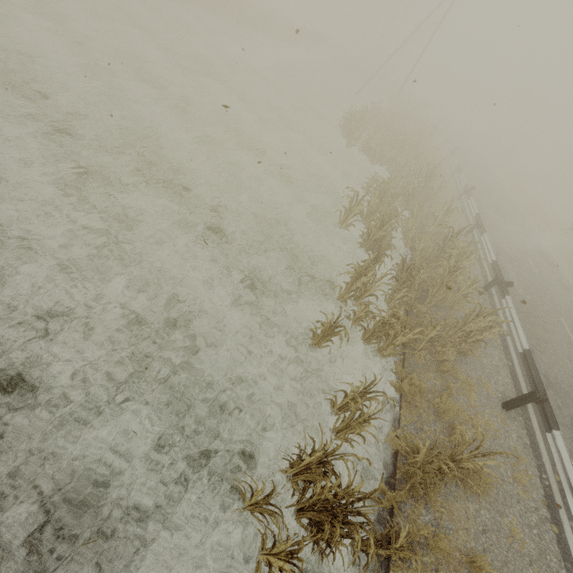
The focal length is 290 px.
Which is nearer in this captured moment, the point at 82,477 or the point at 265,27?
the point at 82,477

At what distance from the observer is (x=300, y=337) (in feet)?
22.9

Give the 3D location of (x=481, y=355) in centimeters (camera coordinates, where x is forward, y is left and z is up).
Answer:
(866, -589, -210)

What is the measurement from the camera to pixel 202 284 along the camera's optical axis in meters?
6.78

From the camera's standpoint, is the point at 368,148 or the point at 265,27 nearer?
the point at 368,148

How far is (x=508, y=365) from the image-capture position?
882 centimetres

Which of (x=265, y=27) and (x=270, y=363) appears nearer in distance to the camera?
(x=270, y=363)

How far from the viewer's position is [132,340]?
5.27 metres

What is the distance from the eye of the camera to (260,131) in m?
14.3

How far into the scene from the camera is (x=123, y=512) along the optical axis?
3789 millimetres

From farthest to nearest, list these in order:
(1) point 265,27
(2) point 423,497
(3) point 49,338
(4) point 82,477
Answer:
(1) point 265,27 → (2) point 423,497 → (3) point 49,338 → (4) point 82,477

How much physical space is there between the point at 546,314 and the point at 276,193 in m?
12.3

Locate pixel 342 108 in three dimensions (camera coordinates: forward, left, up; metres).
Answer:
(24.31, -4.75, 15.08)

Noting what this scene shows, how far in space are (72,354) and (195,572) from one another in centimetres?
364

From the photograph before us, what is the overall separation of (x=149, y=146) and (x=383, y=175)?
43.9 ft

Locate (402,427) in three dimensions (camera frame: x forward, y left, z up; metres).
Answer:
(6.11, -2.47, -3.01)

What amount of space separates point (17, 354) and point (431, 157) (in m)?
24.3

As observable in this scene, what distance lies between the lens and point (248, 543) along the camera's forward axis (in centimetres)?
412

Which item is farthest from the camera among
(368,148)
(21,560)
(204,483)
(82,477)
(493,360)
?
(368,148)

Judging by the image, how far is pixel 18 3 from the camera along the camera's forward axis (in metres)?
12.0

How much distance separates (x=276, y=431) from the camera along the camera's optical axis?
530 centimetres
